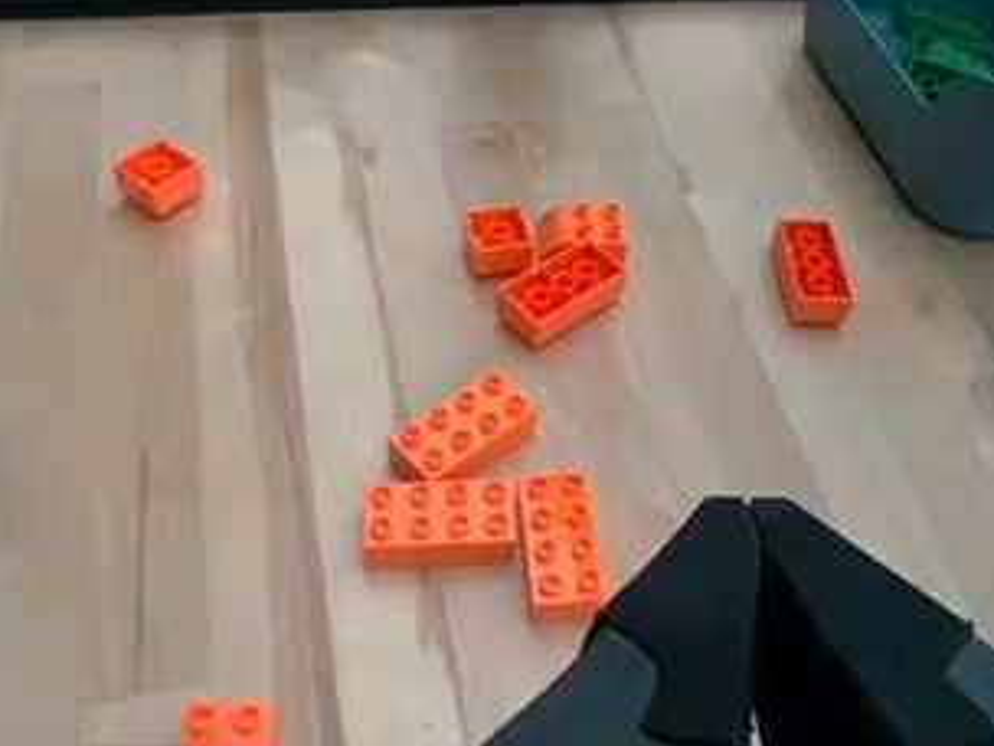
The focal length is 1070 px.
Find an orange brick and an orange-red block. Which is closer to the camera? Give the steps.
Orange brick: at (472, 426), depth: about 49.1 cm
Orange-red block: at (805, 250), depth: about 60.0 cm
Comparison: 49.1 < 60.0
Closer to the camera: orange brick
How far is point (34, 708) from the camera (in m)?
0.397
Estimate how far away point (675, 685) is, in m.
0.066
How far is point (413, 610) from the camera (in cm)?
44.6
